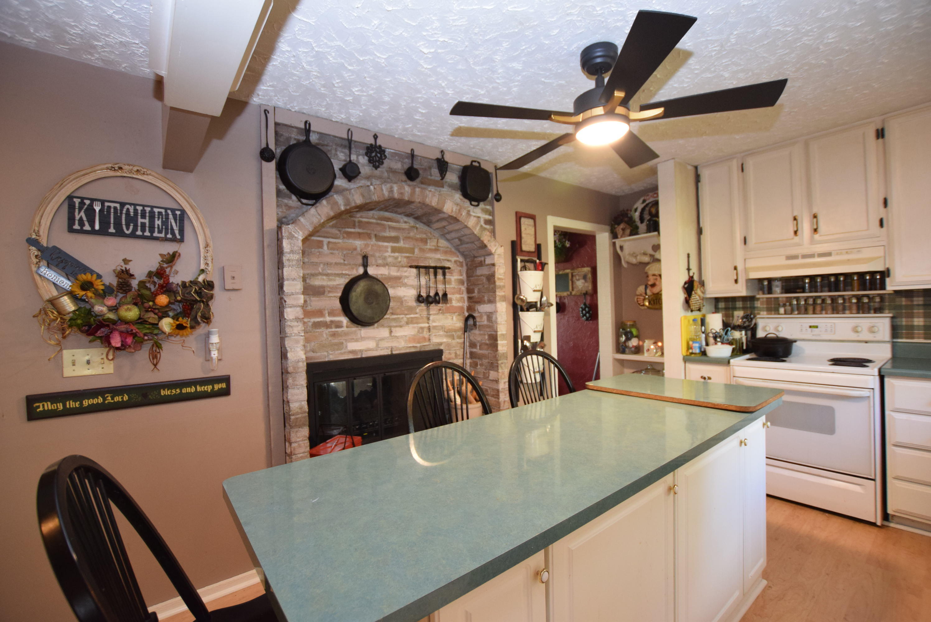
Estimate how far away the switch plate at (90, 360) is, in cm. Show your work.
Endpoints: (62, 364), (113, 362)
Real span ≈ 21.1 cm
Apparent span = √((113 − 62)² + (364 − 362)²) = 51 px
Focal length ≈ 390 px
Depth = focal length × real span / apparent span = 390 × 21.1 / 51 = 161.4 cm
